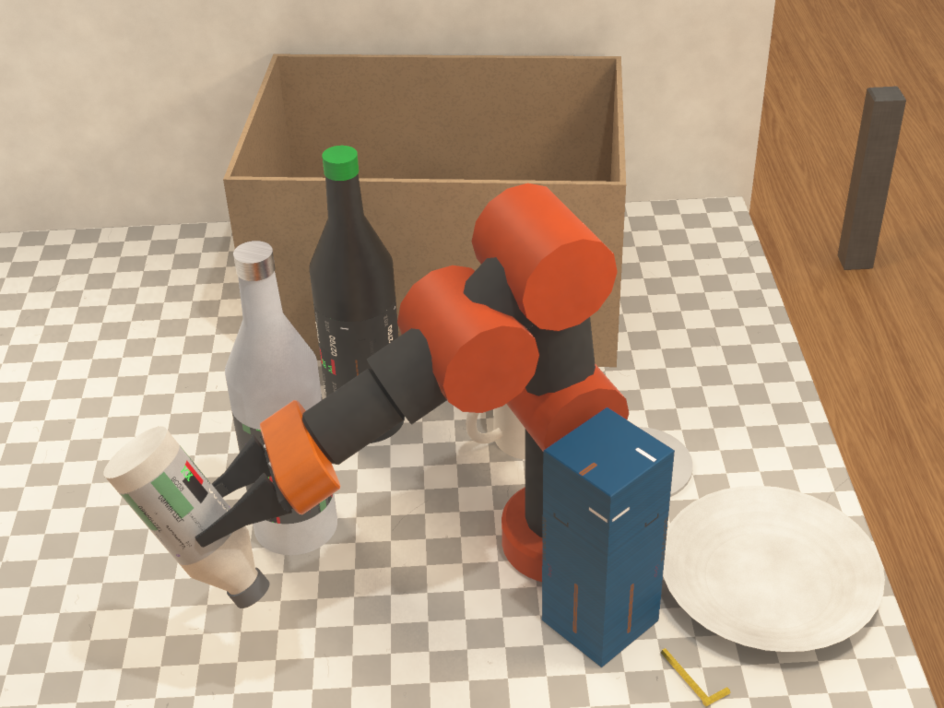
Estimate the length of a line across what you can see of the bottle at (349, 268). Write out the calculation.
Real span ≈ 7.4 cm
Opposite edges: (309, 274), (392, 263)
Span in the image = sqrt((392 - 309)^2 + (274 - 263)^2) = 84 px
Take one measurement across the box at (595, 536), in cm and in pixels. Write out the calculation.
Real span ≈ 9.7 cm
Opposite edges: (543, 531), (665, 543)
Span in the image = sqrt((665 - 543)^2 + (543 - 531)^2) = 123 px
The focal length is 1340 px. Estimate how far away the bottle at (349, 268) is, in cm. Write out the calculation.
Distance from the camera = focal length * real span / span in the image = 1340 * 7.4 / 84 = 118.0 cm
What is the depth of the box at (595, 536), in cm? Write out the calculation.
Distance from the camera = focal length * real span / span in the image = 1340 * 9.7 / 123 = 105.7 cm
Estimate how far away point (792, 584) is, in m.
1.144
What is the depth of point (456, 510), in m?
1.228
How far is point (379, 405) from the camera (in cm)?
96.9
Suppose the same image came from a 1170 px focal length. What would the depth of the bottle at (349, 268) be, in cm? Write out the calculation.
Distance from the camera = focal length * real span / span in the image = 1170 * 7.4 / 84 = 103.1 cm
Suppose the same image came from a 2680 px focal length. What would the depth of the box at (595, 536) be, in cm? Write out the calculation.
Distance from the camera = focal length * real span / span in the image = 2680 * 9.7 / 123 = 211.3 cm
